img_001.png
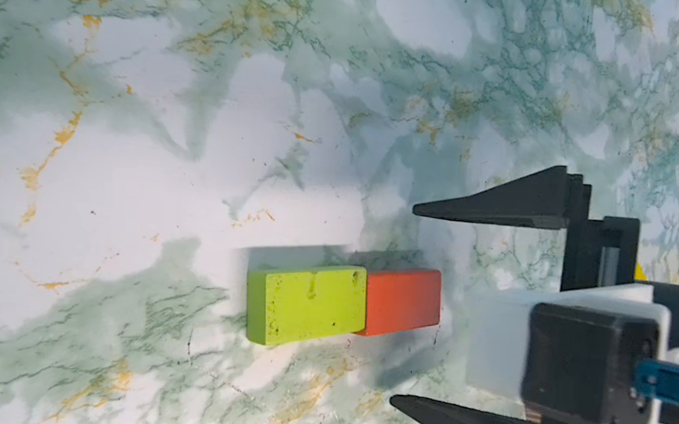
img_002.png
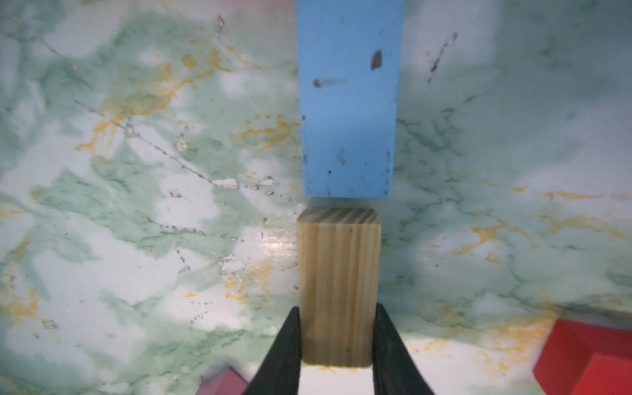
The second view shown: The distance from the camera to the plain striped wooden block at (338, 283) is 8cm.
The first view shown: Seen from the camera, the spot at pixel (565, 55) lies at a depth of 43cm.
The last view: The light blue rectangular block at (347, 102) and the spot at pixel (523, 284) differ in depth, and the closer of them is the light blue rectangular block at (347, 102).
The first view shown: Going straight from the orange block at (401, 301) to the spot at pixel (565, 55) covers 26cm.
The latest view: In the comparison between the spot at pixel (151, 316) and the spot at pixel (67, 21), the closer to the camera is the spot at pixel (67, 21).
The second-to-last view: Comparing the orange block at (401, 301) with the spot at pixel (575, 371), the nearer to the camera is the spot at pixel (575, 371).
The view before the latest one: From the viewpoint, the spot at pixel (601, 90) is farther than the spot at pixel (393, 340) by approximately 19cm.
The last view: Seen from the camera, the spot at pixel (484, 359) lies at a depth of 10cm.
